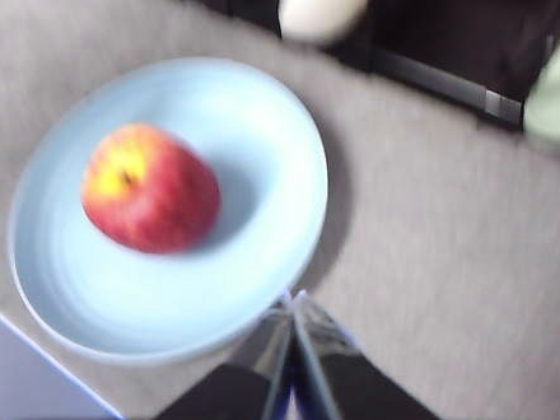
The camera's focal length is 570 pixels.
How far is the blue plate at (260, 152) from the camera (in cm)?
34.0
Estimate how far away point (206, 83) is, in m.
0.396
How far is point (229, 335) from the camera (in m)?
0.312
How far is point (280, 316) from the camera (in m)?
0.118
